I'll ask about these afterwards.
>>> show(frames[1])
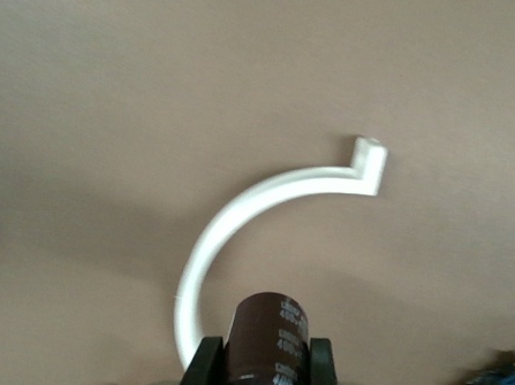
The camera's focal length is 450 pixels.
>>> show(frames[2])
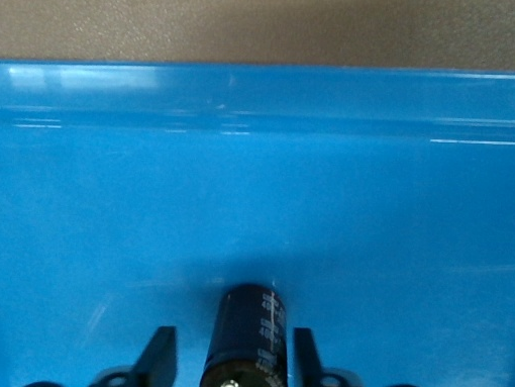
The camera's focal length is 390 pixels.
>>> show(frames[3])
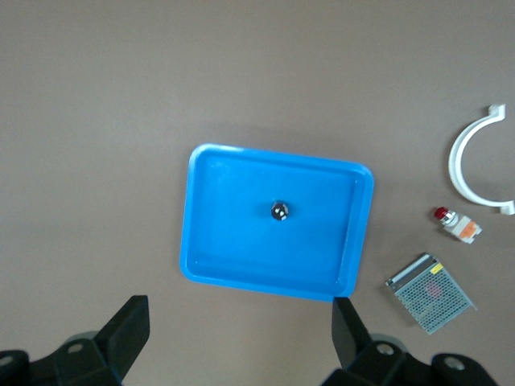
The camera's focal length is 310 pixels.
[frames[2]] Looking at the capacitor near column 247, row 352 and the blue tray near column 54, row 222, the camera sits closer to the capacitor.
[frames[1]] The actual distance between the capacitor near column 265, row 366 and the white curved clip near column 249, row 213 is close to 4 inches.
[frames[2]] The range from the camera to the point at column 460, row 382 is 7 inches.
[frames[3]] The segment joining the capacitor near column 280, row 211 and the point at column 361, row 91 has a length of 10 inches.
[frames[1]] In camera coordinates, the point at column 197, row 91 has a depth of 9 inches.
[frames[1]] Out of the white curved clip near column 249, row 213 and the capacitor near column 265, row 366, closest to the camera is the capacitor.
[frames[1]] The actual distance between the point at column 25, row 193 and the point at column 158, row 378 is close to 5 inches.
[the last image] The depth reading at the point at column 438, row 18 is 21 inches.
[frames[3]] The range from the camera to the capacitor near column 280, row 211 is 22 inches.
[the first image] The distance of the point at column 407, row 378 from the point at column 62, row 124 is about 10 inches.
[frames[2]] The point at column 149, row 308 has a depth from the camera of 7 inches.
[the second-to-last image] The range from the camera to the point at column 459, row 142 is 6 inches.
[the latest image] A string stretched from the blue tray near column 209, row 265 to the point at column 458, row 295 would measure 18 inches.
